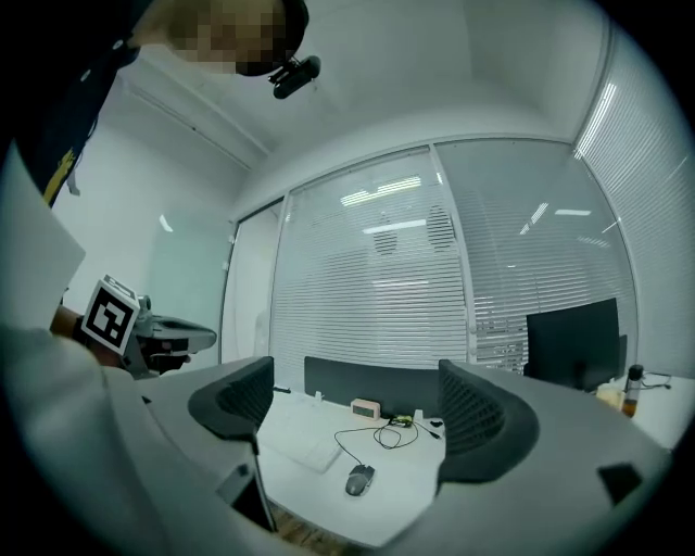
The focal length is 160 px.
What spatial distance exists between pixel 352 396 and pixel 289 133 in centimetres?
296.5

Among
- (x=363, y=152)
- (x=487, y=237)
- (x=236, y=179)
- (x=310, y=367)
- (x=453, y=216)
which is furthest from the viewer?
(x=236, y=179)

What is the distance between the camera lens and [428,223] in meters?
0.873

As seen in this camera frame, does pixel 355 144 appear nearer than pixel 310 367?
No

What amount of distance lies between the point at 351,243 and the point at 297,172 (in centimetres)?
114.2

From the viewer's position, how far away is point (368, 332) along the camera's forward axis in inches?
34.86

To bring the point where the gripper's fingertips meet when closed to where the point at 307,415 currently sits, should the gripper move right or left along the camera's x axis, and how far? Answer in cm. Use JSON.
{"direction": "left", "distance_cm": 19.8}

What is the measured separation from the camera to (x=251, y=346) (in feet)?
4.596

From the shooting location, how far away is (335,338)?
0.962 meters

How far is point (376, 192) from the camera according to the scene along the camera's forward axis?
3.512 feet

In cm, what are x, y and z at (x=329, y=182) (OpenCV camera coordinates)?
(-16.7, -81.6, 130.4)

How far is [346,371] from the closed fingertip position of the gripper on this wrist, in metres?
0.862

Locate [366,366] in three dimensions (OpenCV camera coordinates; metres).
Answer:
(0.092, 0.469, 0.793)

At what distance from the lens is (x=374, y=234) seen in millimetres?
1009

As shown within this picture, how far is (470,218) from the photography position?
765 millimetres

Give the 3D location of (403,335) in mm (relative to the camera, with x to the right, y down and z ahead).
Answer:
(284, 303, 805)

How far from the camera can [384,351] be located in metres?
0.822

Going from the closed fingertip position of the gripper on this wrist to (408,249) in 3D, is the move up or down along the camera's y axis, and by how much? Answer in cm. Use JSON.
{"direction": "up", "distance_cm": 21.1}

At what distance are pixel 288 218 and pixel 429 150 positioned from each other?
130.2 cm

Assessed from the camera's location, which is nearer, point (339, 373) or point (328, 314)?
point (339, 373)

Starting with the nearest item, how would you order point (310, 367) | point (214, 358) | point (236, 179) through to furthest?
point (310, 367) → point (214, 358) → point (236, 179)

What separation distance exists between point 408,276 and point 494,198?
71.0 cm

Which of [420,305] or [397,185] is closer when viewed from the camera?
[420,305]

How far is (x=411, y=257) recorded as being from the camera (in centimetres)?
87.8

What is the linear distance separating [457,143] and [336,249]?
1.195 m

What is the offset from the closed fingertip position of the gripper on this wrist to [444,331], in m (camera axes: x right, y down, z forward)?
(0.480, 0.218, 0.616)

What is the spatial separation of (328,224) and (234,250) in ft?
4.978
